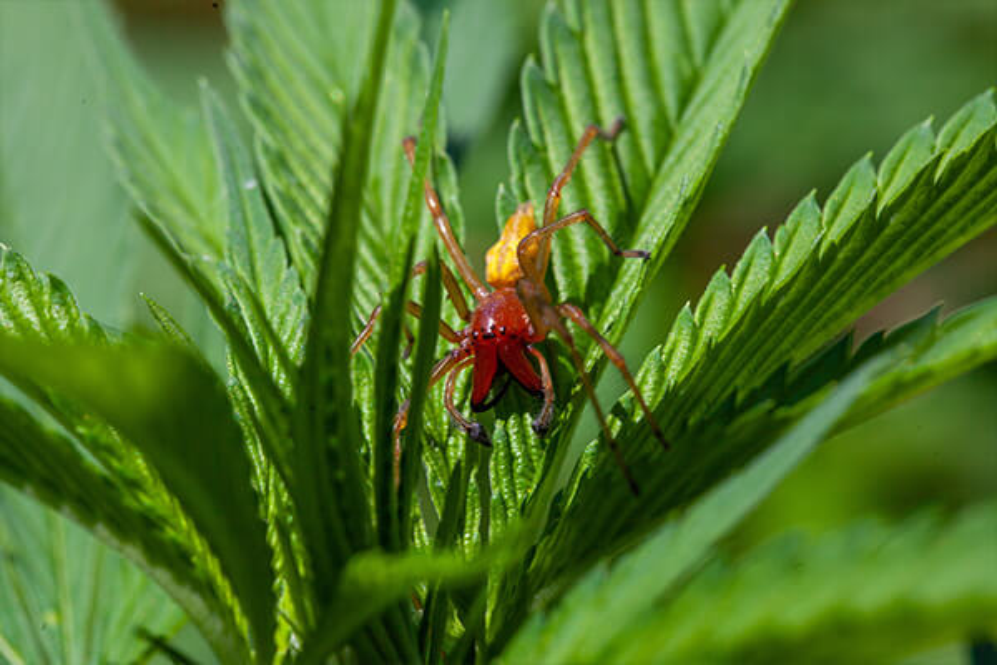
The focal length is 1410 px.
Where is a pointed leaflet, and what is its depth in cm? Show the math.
Location: (394, 328)
Edge pixels: (384, 547), (444, 14)
Span in pixels = √((444 - 384)² + (547 - 14)²) = 536 px
Actual span ≈ 3.6 cm
Distance = focal length · actual span / span in pixels = 1410 · 3.6 / 536 = 9.5 cm
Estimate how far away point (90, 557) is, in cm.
12.8
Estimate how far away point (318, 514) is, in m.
0.09
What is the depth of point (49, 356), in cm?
7.9
